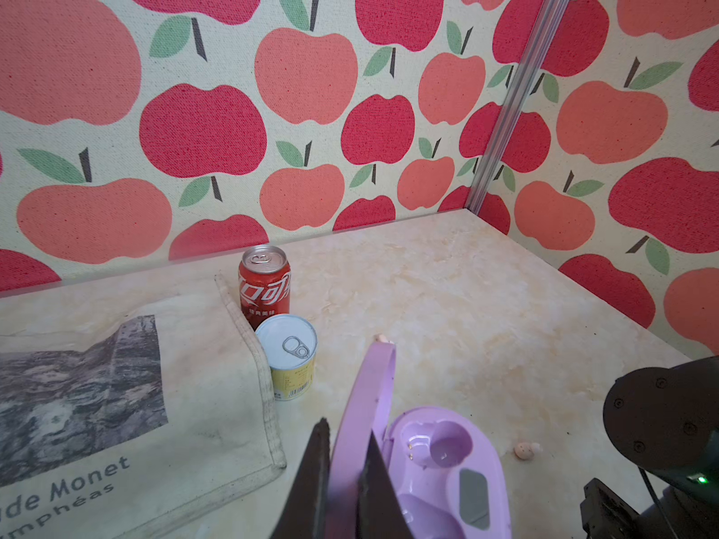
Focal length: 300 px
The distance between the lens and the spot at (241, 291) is 365 mm.
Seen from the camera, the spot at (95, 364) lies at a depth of 280 mm.
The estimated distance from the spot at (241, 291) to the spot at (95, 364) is 153 mm.
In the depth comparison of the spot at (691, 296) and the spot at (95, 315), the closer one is the spot at (95, 315).
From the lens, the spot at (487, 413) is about 399 mm away.
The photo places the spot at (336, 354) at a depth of 422 mm.
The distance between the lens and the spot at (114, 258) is 477 mm.
